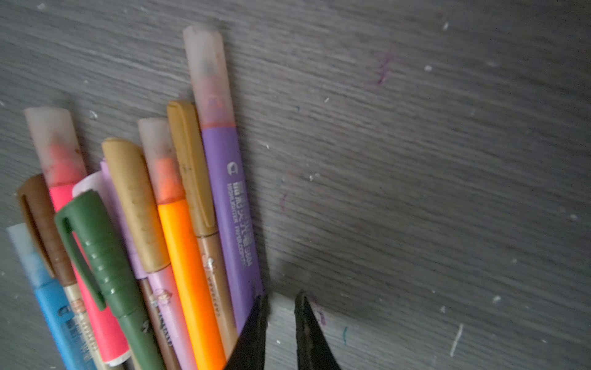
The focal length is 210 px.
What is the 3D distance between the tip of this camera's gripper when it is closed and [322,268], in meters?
0.025

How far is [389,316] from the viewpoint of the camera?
0.100m

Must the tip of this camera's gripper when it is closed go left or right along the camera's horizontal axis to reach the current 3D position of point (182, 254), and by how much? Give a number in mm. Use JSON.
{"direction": "left", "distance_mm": 46}

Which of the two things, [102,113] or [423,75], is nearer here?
[423,75]

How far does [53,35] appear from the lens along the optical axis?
0.103 meters

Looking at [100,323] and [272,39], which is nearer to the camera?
[272,39]

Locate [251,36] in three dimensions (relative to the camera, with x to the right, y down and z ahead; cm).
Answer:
(-1.4, -6.0, 8.9)

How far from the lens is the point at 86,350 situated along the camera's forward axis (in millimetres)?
126

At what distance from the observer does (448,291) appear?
9.3cm

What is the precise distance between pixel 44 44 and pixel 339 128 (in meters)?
0.153

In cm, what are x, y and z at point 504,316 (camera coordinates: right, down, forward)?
(9.8, 5.4, 9.1)

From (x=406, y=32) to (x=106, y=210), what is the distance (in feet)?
0.494

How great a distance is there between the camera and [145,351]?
107mm

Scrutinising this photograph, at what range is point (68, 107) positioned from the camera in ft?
0.359

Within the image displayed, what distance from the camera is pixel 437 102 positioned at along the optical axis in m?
0.081

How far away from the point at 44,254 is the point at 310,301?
0.149 meters

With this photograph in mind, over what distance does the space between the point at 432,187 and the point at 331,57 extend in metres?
0.066

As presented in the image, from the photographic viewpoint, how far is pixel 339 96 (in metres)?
0.087

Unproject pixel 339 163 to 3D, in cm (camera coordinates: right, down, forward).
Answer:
(2.5, -0.9, 9.2)

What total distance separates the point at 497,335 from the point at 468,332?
0.011 m

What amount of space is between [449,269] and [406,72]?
81mm

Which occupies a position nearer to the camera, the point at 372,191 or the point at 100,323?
the point at 372,191

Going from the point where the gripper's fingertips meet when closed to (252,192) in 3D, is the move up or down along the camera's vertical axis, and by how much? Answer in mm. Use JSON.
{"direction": "up", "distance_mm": 48}

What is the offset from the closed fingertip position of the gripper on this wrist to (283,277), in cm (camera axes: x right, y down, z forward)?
(0.1, -0.7, 1.2)

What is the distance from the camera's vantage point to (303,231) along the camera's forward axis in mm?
100
